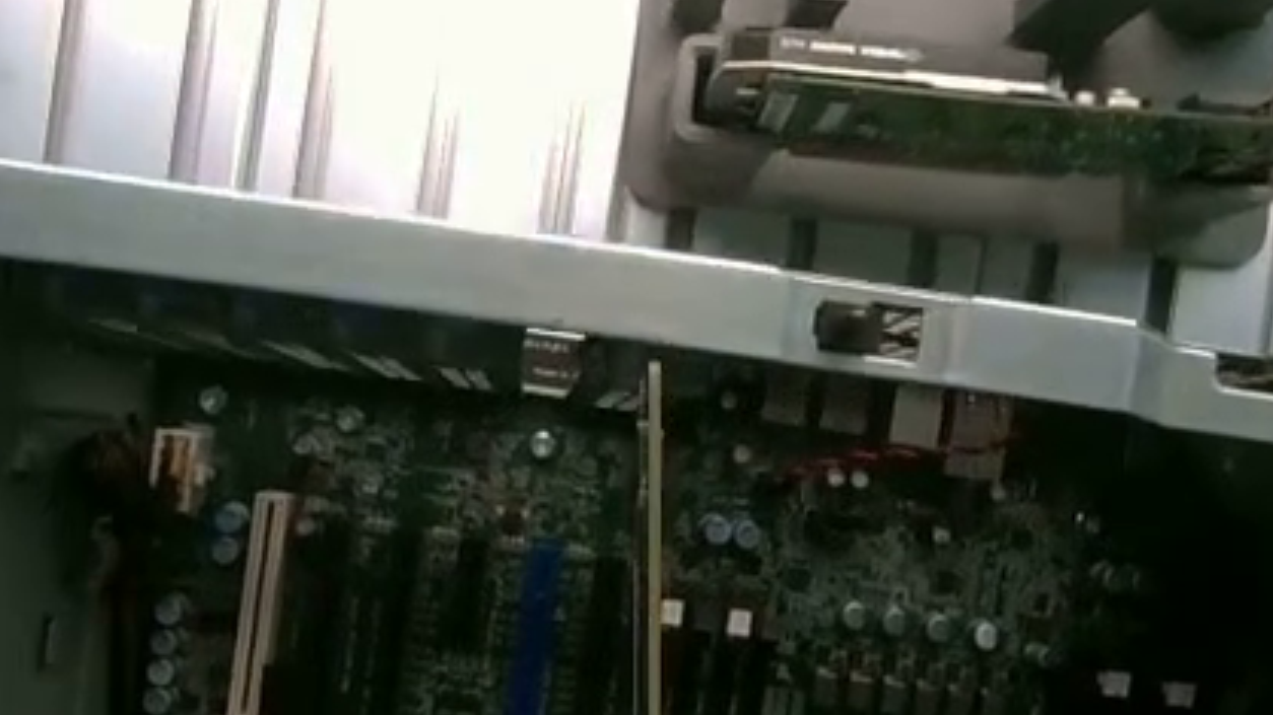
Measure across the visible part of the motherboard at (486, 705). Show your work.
Real size: about 27.7 cm
Endpoints: (138, 704), (1043, 709)
Size in pixels = sqrt((1043 - 138)^2 + (709 - 704)^2) = 905 px
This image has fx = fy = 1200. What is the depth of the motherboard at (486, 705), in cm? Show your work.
Depth = focal length * real size / size in pixels = 1200 * 27.7 / 905 = 36.7 cm
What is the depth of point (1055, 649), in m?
0.370
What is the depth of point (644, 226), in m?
0.380
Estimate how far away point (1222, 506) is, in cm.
37.3
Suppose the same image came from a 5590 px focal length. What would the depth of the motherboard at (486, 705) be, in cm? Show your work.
Depth = focal length * real size / size in pixels = 5590 * 27.7 / 905 = 171.1 cm
